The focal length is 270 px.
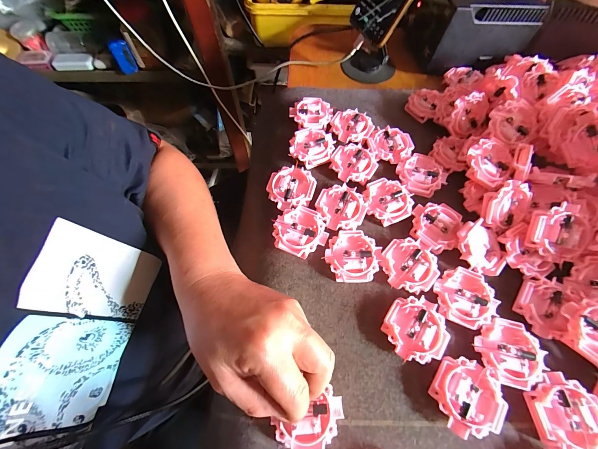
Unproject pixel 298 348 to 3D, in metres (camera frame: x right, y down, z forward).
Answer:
(0.000, 0.086, 0.187)

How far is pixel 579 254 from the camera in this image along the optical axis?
0.821ft

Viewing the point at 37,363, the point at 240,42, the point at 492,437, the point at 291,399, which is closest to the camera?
the point at 291,399

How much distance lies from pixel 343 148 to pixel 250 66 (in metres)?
0.550

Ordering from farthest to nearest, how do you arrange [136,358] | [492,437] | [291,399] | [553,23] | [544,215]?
[553,23] → [136,358] → [544,215] → [492,437] → [291,399]

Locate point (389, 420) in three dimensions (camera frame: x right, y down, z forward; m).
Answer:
(0.074, 0.158, 0.218)

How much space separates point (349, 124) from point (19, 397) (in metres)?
0.389

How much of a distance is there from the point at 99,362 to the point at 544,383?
370 millimetres

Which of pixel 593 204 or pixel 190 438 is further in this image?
pixel 190 438

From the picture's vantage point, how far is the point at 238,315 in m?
0.186

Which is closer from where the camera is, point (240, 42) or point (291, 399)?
point (291, 399)

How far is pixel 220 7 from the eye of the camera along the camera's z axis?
1.711 feet

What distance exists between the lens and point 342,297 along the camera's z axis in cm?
25.9

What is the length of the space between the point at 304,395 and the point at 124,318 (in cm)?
17.7

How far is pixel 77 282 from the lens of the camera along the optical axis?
20.8cm

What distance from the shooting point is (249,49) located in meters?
0.549

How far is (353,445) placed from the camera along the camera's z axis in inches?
8.28

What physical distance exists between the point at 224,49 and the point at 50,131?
45.0 cm

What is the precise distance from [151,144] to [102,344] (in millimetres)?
199

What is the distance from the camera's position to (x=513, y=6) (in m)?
0.348

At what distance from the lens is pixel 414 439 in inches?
8.35

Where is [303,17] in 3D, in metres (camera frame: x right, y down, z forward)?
(0.008, -0.377, 0.489)
